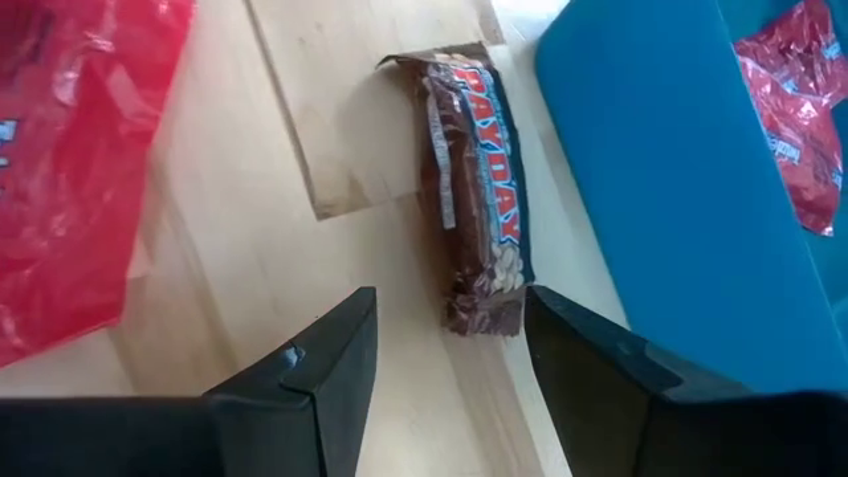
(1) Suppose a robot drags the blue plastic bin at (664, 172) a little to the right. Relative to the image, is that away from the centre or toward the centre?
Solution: away from the centre
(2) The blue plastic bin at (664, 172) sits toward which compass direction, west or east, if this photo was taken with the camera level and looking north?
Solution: east
